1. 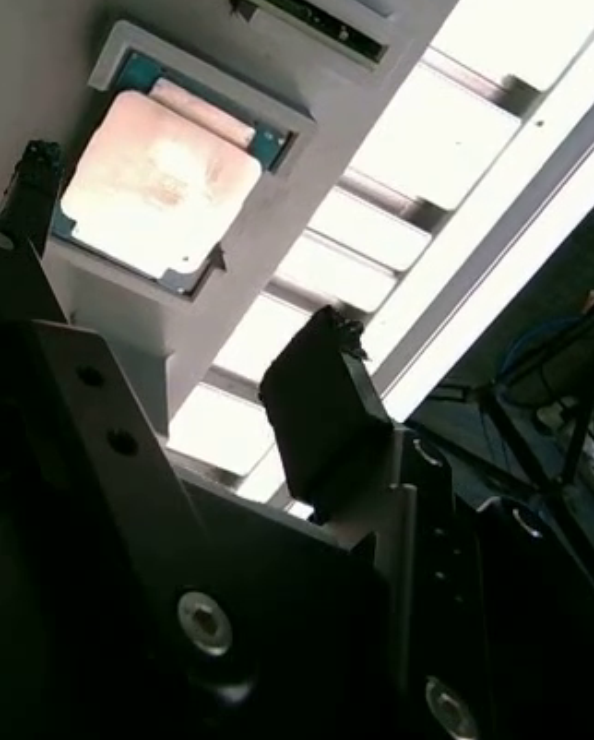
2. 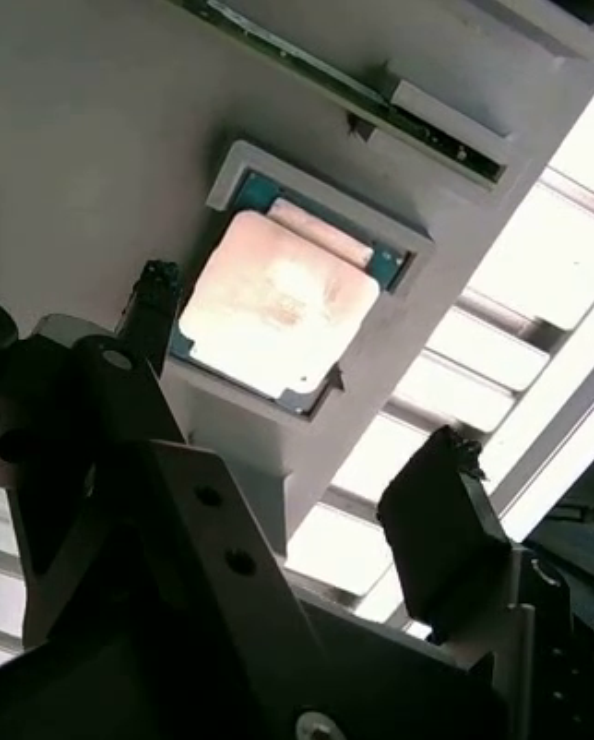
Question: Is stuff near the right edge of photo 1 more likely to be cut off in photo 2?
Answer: Yes.

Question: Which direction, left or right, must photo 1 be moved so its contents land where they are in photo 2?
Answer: Right.

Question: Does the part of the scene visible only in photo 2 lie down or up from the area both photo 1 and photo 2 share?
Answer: Up.

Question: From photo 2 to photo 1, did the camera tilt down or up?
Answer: Down.

